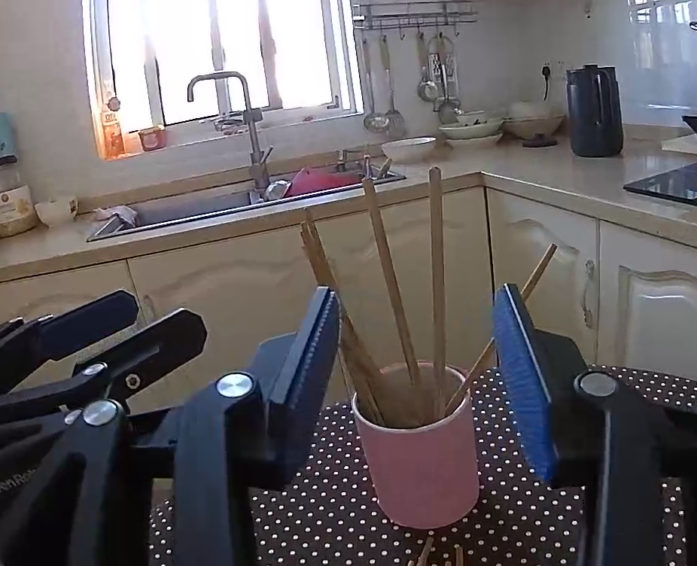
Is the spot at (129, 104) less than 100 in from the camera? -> Yes
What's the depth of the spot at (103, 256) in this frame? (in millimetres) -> The spot at (103, 256) has a depth from the camera of 929 mm.
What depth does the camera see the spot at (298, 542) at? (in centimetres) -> The spot at (298, 542) has a depth from the camera of 32.4 cm.
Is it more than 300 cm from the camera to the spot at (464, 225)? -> No
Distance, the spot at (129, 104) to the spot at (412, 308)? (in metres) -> The segment joining the spot at (129, 104) and the spot at (412, 308) has a length of 1.158 m.
